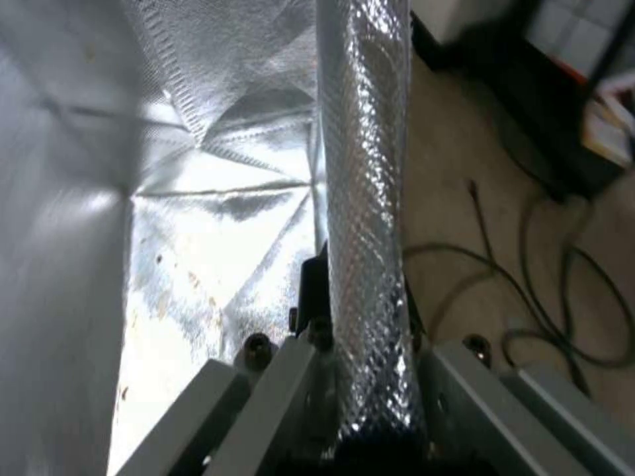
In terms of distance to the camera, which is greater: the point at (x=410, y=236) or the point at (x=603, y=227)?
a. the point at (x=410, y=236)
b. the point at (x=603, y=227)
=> b. the point at (x=603, y=227)
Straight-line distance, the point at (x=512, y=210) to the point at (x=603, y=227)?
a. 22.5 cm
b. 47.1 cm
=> a. 22.5 cm
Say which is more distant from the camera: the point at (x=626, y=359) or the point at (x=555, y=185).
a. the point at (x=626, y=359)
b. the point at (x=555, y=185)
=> b. the point at (x=555, y=185)
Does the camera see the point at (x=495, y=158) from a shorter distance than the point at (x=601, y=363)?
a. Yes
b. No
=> b. No
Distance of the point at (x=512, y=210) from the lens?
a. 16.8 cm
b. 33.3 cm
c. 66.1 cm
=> c. 66.1 cm
